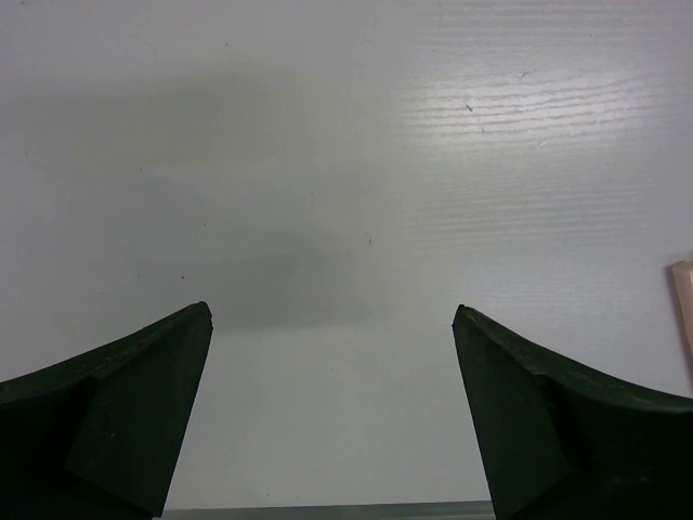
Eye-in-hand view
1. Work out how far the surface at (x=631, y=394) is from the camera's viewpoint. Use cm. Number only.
7.1
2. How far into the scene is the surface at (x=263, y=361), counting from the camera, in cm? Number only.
28.5
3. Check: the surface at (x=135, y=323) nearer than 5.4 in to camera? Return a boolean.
false
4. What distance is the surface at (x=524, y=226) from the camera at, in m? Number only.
0.256
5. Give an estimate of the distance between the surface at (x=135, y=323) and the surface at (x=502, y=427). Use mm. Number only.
249
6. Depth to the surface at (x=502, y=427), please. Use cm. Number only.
10.3
